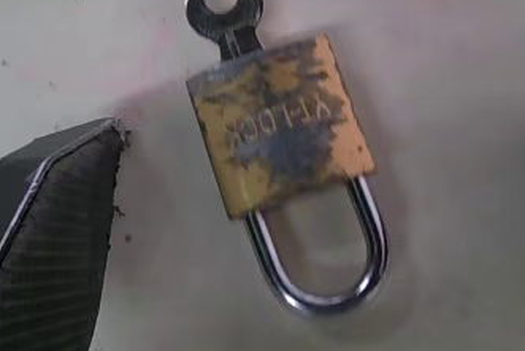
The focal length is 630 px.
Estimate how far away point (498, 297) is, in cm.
9.5
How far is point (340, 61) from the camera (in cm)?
10.6
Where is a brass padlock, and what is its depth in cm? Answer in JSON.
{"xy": [278, 121], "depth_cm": 9.7}
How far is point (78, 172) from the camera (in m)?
0.08
